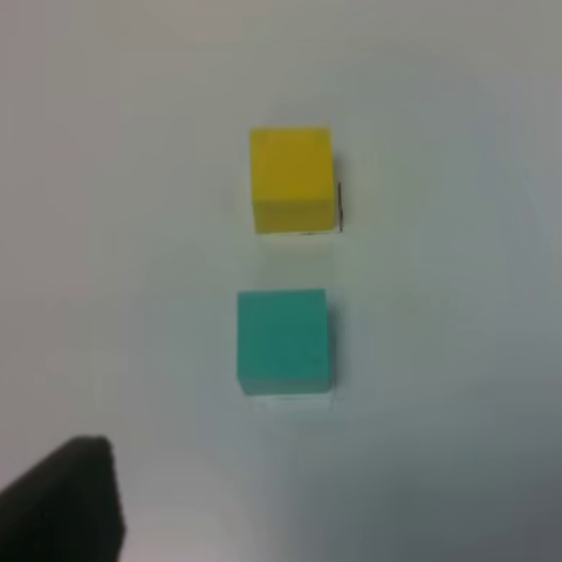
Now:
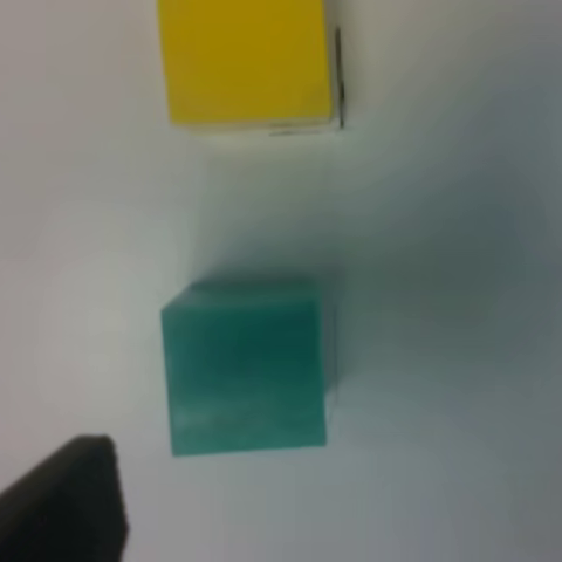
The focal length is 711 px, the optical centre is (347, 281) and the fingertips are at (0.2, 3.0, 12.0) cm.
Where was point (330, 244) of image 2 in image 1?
[334, 291]
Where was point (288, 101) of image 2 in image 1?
[312, 191]
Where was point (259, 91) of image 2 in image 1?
[297, 186]
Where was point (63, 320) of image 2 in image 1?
[170, 320]
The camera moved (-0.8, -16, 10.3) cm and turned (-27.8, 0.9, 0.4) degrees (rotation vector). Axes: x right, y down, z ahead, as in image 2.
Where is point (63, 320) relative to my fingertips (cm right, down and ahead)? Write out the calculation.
Match in image 1: (170, 320)
Lens distortion: small
With the camera's turn undone = (170, 320) rotated by (27.8, -0.9, -0.4) degrees = (139, -45)
Disparity in y = -45 − 320 = -365 px
Pixels from centre = -45 − 281 = -326 px
Depth = (focal length × move down − pixels from centre × move ahead) / disparity = (711 × (-16) − (-326) × 10.3) / (-365) = (-11376 − (-3357.8)) / (-365) = -8018.2 / (-365) = 22.0 cm
Right of the camera = (x − centre x) × depth / focal length = (63 − 347) × 22.0 / 711 = -8.8 cm
Down from the camera = (y − centre y) × depth / focal length = (320 − 281) × 22.0 / 711 = 1.2 cm
From the fingertips = (right, down, depth) − fingertips = (-8.8, 1.2, 22.0) − (0.2, 3.0, 12.0) = (-9.0, -1.8, 10.0) cm
Would closing now pinch that exact spot? no
